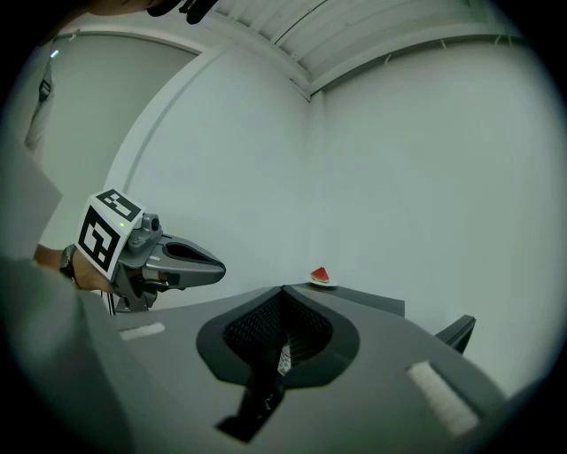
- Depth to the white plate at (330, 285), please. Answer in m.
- 0.533 m
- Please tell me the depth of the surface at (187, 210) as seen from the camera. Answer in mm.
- 490 mm
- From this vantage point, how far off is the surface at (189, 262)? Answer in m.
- 0.144 m
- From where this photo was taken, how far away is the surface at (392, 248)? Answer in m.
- 0.495 m
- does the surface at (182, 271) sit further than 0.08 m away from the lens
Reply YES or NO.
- YES
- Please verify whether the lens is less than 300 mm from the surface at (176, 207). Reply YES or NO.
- NO
